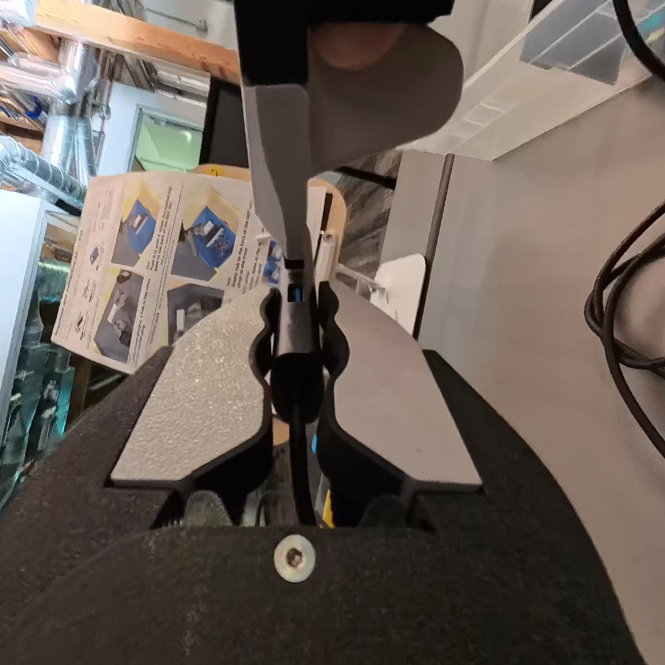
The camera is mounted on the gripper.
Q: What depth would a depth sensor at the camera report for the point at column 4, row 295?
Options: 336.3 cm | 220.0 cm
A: 220.0 cm
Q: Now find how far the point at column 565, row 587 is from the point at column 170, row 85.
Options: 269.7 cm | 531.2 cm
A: 531.2 cm
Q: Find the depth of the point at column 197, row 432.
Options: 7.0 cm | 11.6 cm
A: 7.0 cm
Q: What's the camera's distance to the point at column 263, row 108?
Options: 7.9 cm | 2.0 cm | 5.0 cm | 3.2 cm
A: 7.9 cm
